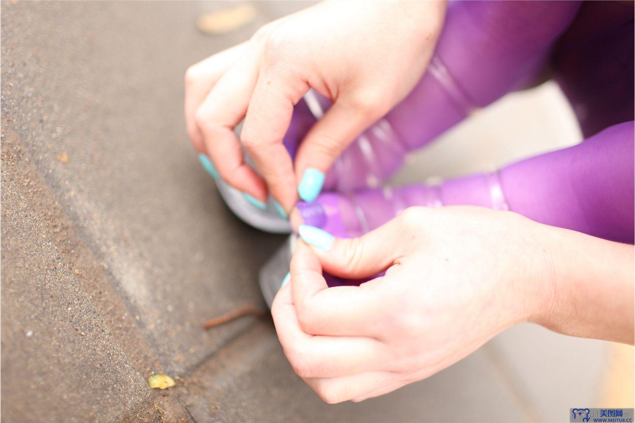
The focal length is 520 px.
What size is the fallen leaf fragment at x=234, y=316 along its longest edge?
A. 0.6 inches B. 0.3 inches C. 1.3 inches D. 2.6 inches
C
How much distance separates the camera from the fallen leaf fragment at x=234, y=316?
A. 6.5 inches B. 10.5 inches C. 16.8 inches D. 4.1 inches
B
